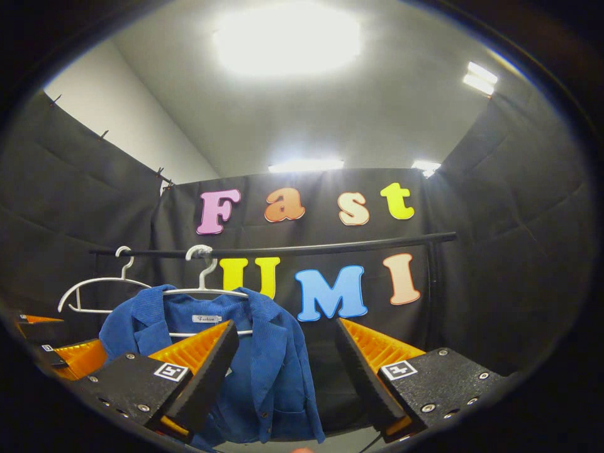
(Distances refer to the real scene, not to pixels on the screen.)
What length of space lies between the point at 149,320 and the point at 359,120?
2814 millimetres

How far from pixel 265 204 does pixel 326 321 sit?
0.788 m

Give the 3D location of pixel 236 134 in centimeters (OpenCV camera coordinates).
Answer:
(-85.1, -142.0, 235.0)

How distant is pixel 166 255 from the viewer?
0.334 m

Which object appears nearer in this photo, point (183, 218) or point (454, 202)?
point (454, 202)

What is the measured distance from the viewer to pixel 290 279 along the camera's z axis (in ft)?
3.143

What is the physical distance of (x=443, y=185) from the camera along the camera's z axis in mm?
949

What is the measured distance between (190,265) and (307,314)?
68.7 cm

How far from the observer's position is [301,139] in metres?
2.555

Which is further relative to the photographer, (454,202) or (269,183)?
(269,183)

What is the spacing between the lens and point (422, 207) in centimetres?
109.6

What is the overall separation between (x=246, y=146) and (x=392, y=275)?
2.615 meters

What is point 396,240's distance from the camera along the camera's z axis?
0.305 metres

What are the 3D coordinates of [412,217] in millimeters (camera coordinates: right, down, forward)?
(663, -65, 1077)

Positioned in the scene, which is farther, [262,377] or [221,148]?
[221,148]

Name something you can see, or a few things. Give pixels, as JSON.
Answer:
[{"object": "bare hanger", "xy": [100, 290]}]

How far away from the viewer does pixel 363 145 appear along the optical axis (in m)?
2.627

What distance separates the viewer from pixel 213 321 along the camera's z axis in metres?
0.309
